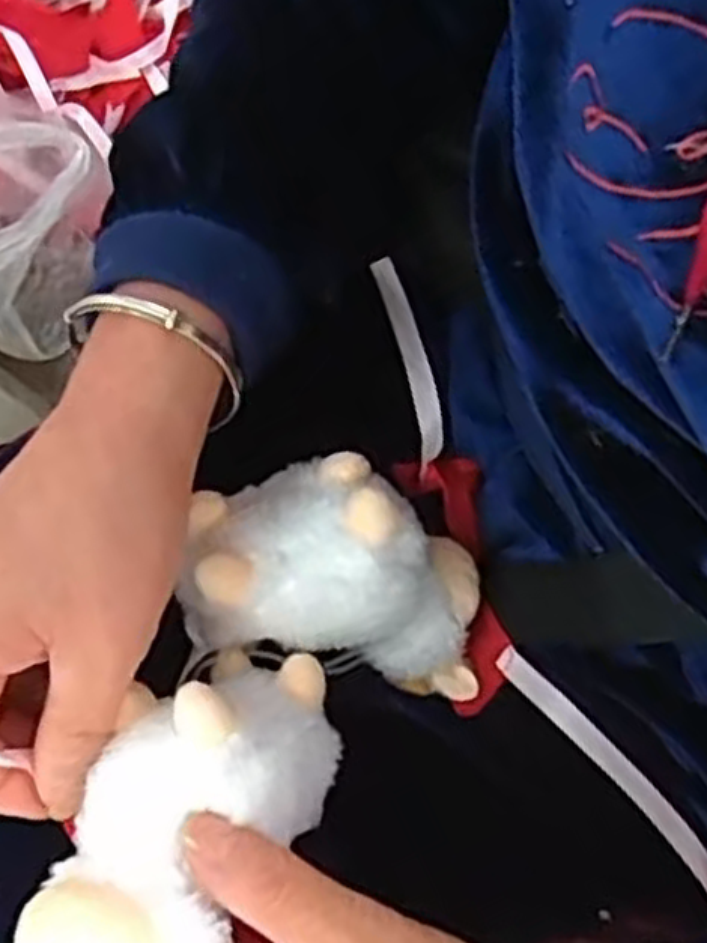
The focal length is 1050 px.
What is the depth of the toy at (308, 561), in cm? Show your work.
Edge pixels: (177, 584), (480, 584)
True size ≈ 11.0 cm
Apparent size = 480 - 177 = 303 px
Depth = focal length · true size / apparent size = 1050 · 11.0 / 303 = 38.1 cm
